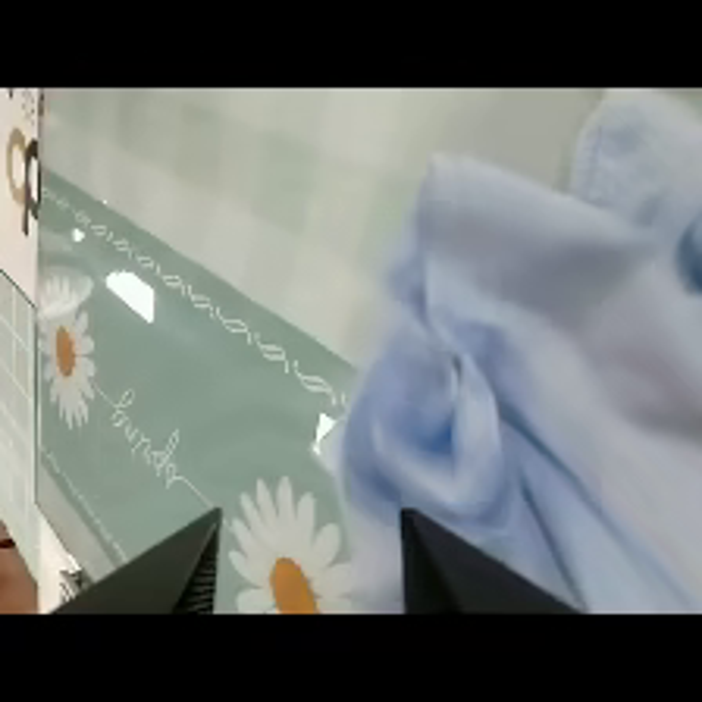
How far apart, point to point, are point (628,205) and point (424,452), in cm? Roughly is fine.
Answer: 12 cm
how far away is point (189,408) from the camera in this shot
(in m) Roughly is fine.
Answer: 0.46 m
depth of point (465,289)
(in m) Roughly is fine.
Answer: 0.26 m
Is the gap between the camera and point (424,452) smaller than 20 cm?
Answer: no
